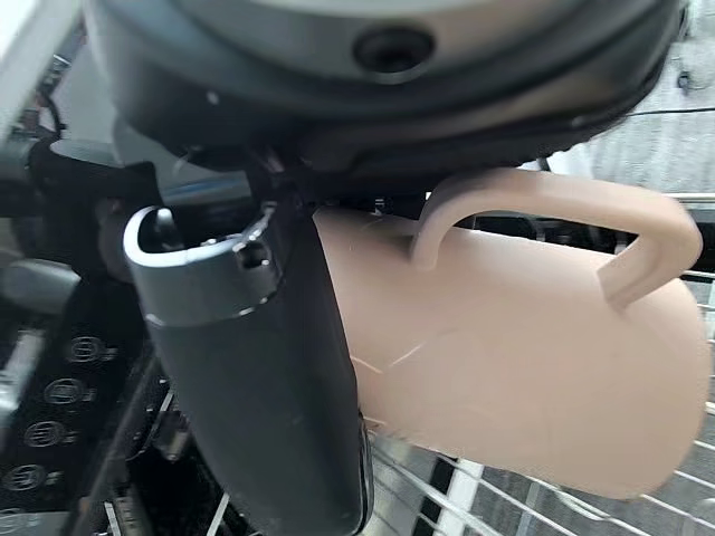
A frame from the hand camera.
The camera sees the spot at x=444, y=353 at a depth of 9 cm.
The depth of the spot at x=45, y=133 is 15 cm.
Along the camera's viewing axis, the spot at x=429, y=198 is 8 cm out.
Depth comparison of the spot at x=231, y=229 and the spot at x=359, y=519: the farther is the spot at x=359, y=519.
